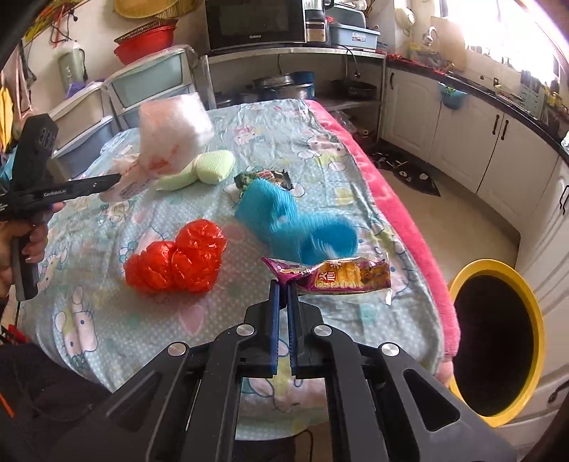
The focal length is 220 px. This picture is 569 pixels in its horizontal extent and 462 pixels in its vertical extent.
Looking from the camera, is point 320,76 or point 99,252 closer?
point 99,252

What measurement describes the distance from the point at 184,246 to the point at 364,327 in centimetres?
17.6

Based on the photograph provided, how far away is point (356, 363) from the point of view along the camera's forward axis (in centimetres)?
5.9

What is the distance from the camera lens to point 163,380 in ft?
0.16

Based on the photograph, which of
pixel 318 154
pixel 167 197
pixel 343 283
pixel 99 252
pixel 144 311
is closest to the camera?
pixel 343 283

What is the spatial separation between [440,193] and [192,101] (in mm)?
1482

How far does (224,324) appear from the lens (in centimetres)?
18.3

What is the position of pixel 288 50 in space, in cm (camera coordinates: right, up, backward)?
(2.8, 82.3, -72.8)

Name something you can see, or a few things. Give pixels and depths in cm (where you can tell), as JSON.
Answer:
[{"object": "yellow-rimmed trash bin", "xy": [496, 340]}, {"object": "Hello Kitty cloth", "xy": [302, 124], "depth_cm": 48.2}, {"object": "red crumpled bag", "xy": [177, 260], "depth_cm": 17.8}, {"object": "purple snack wrapper", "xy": [338, 277], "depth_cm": 12.8}, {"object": "microwave shelf", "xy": [248, 54], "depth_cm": 66.4}, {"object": "blue bag", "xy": [294, 223], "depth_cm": 18.0}]

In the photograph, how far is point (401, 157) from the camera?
135.9 centimetres

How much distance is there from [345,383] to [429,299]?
17.2cm

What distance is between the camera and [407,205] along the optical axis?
1082 millimetres

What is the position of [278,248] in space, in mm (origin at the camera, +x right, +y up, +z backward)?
(-4, -13, -183)

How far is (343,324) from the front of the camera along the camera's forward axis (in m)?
0.17

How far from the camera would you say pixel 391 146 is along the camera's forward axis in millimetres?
1418

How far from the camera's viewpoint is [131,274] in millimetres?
178

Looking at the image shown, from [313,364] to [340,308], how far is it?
0.428 ft

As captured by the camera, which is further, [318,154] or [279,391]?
[318,154]
